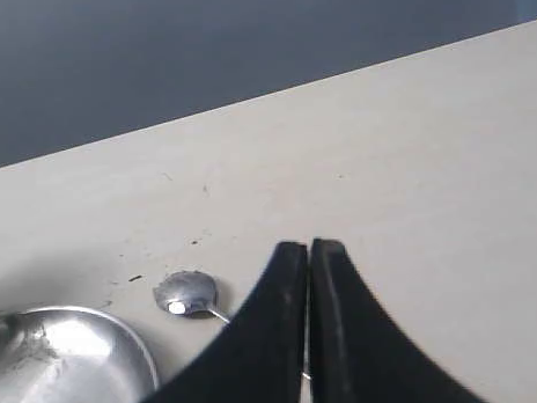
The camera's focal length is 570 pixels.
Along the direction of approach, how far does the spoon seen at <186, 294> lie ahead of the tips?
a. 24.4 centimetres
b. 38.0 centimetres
a
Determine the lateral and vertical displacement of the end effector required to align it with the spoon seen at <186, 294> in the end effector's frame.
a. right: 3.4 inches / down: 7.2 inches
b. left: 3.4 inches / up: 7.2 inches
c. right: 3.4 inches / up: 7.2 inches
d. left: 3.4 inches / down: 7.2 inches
d
